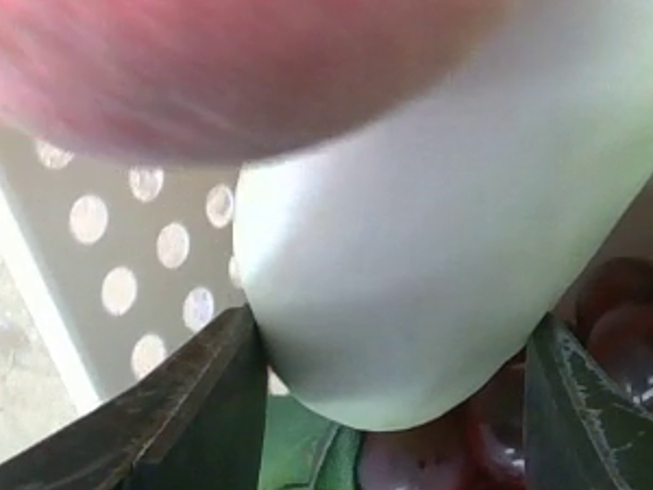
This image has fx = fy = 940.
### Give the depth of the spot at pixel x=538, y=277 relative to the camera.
12.4 centimetres.

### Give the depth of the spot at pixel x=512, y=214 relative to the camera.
11.5 centimetres.

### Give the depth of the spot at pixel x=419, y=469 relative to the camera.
15.5 centimetres.

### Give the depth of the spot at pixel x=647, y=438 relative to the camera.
9.1 centimetres.

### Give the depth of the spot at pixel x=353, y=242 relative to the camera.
12.1 centimetres.

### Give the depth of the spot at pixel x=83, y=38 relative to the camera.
7.0 centimetres.

